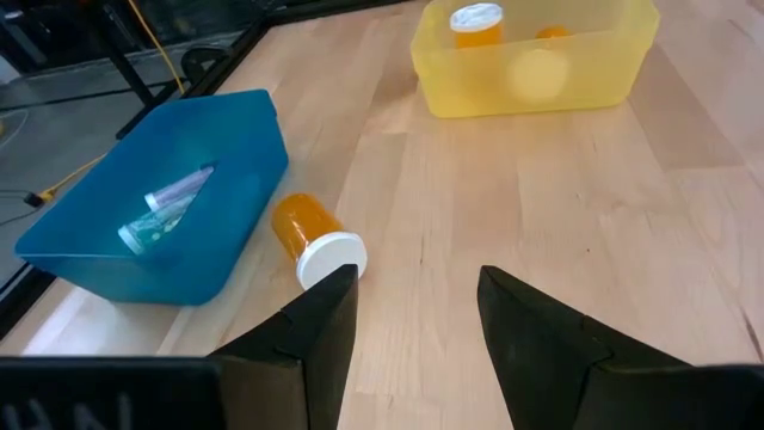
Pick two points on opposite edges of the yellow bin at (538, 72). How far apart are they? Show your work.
Real size ≈ 17.9 cm
Edge pixels: (412, 58), (642, 58)
Size in the image = 642 - 412 = 230 px
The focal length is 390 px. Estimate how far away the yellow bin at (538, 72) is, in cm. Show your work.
Distance from the camera = focal length · real size / size in the image = 390 · 17.9 / 230 = 30.4 cm
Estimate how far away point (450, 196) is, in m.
0.294
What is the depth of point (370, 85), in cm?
45.0
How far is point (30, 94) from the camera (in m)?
3.548
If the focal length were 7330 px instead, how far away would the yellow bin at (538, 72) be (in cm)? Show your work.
Distance from the camera = focal length · real size / size in the image = 7330 · 17.9 / 230 = 570.5 cm
